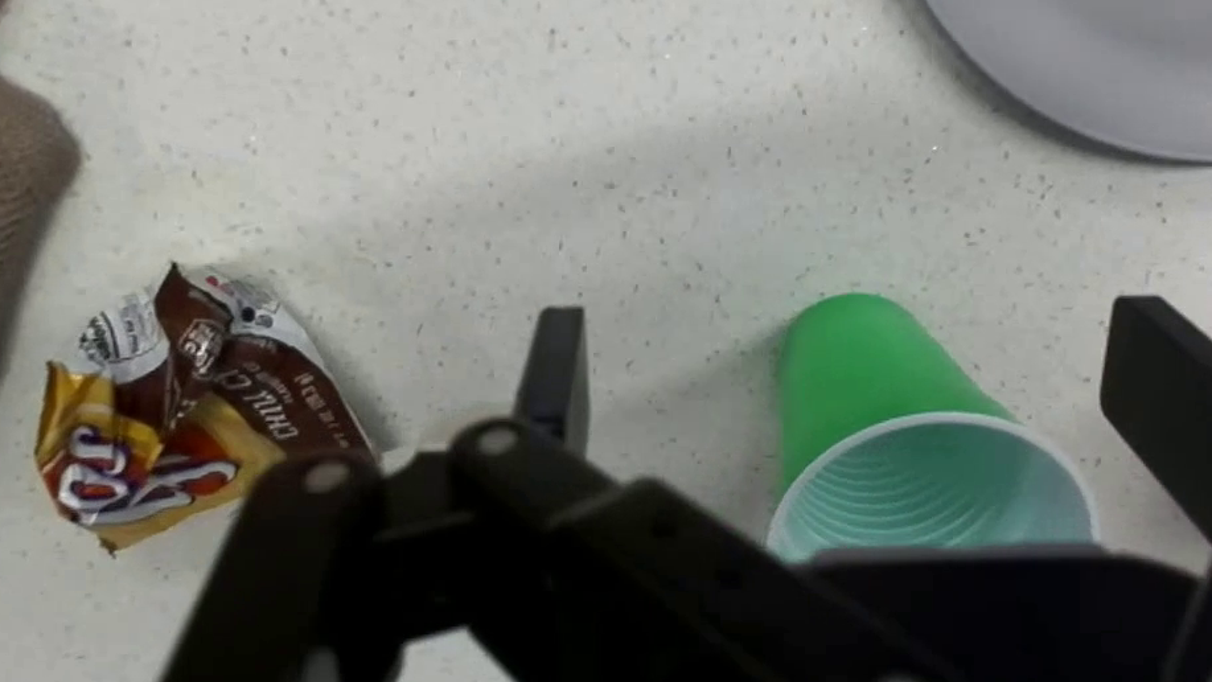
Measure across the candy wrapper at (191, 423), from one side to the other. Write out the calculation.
Real size ≈ 9.0 cm
Opposite edges: (140, 292), (222, 503)
Apparent size = sqrt((222 - 140)^2 + (503 - 292)^2) = 226 px
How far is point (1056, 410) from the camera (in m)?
0.386
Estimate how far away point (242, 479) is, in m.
0.381
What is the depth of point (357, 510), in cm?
10.1
